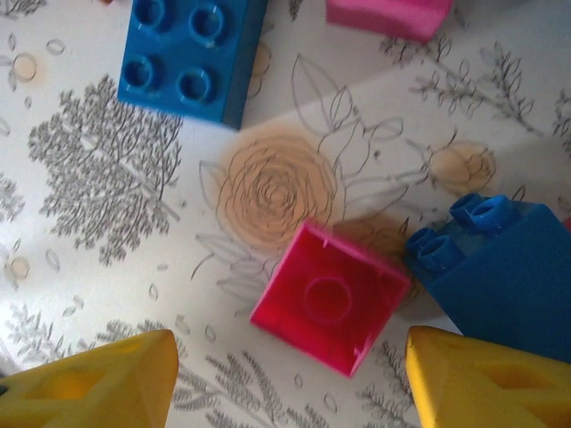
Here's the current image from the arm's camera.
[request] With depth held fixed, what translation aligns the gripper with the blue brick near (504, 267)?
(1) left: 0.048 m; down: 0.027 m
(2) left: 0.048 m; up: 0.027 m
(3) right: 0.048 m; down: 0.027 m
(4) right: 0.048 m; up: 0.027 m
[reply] 4
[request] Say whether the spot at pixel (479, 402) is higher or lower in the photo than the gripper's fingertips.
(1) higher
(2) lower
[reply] 2
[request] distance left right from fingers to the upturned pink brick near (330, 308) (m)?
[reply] right: 0.010 m
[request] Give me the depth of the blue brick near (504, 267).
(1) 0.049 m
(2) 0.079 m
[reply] 2
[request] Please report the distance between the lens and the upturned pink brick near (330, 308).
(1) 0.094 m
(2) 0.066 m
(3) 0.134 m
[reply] 1
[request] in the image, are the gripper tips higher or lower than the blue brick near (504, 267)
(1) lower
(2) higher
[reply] 1
